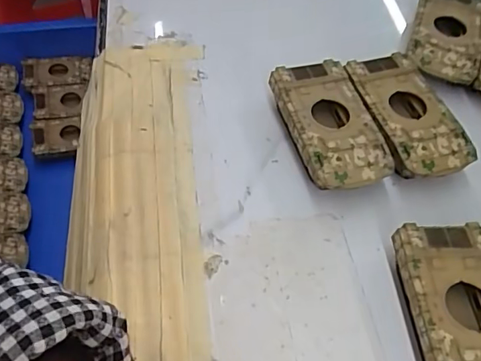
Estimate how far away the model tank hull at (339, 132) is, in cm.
32.3
